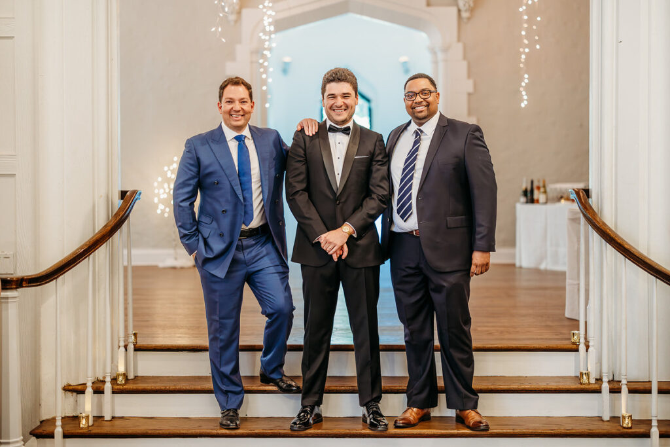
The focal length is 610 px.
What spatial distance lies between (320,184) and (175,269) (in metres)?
4.93

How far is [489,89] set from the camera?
7996 millimetres

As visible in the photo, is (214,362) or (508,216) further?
(508,216)

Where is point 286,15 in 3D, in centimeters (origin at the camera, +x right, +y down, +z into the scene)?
(-63, -269, 794)

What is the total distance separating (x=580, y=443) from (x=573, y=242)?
5.93ft

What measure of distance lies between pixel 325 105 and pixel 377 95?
29.1 ft

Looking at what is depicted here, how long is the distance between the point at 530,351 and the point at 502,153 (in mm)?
4894

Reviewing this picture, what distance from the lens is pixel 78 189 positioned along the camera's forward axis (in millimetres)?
3408

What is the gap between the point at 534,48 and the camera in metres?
7.90

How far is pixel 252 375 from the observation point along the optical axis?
3598 millimetres

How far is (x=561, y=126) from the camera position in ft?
26.3

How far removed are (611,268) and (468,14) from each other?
17.4 feet

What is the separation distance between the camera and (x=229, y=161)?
3139 millimetres

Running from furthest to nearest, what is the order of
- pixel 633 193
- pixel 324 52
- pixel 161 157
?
1. pixel 324 52
2. pixel 161 157
3. pixel 633 193

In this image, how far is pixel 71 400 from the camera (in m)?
3.38

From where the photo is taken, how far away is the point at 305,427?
3.10 meters

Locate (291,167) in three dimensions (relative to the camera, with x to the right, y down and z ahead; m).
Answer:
(-0.22, -0.28, 3.08)

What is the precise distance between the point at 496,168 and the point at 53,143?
5.99m

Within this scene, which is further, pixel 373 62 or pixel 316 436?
pixel 373 62

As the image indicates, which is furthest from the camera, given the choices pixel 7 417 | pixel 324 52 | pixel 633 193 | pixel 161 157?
pixel 324 52

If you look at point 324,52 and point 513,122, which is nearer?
point 513,122

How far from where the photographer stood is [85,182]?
11.3 feet

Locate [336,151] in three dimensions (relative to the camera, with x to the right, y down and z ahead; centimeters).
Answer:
(1, -36, 308)
